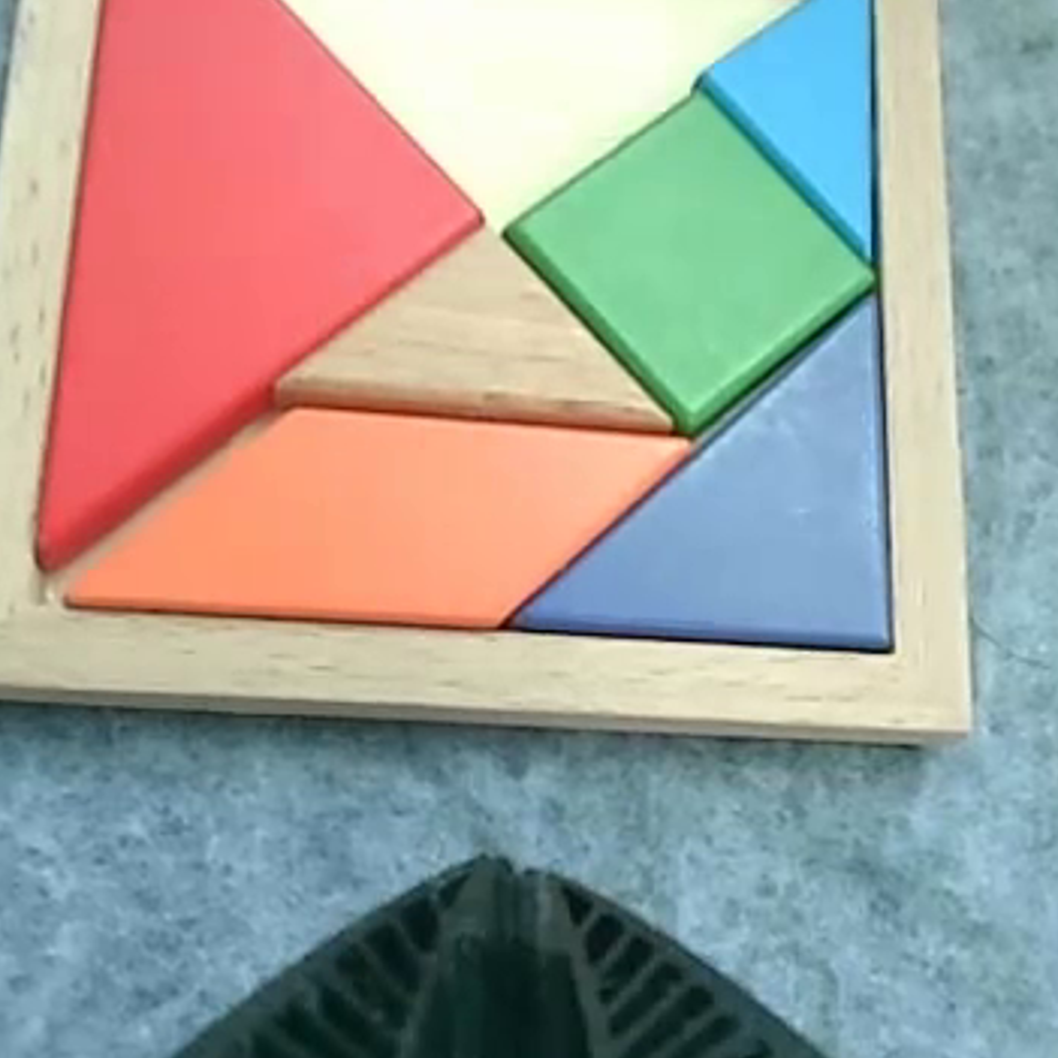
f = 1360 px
Q: Does the small blue triangle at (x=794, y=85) have to shift right or left so it's in the horizontal middle of the photo?
A: left
Q: Tell me if the green square is up or down from the small blue triangle in this photo.
A: down
Q: Please say whether the green square is narrow enough for gripper fingers that open to 70 millimeters. (Y/N)
A: Y
